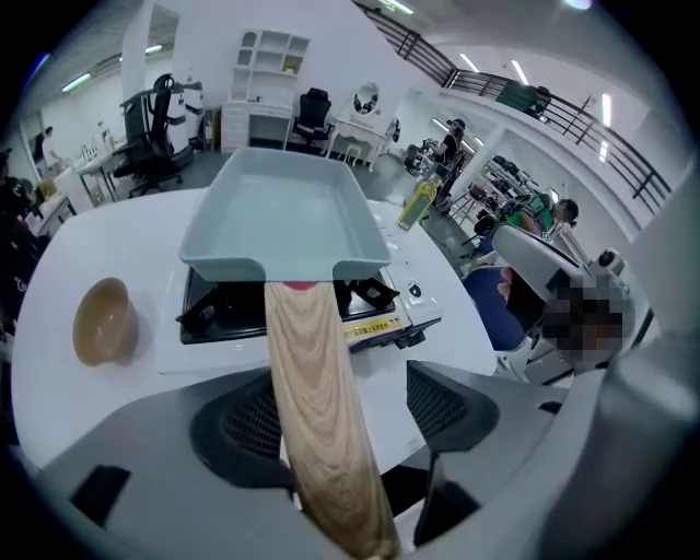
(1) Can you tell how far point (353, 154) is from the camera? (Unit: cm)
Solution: The depth is 272cm.
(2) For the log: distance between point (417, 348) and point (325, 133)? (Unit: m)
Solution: 3.26m or so.
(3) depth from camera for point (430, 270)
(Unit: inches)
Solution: That's 16in.
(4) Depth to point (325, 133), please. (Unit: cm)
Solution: 220cm, roughly.
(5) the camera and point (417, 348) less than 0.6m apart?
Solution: Yes
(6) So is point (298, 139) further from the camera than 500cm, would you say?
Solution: No
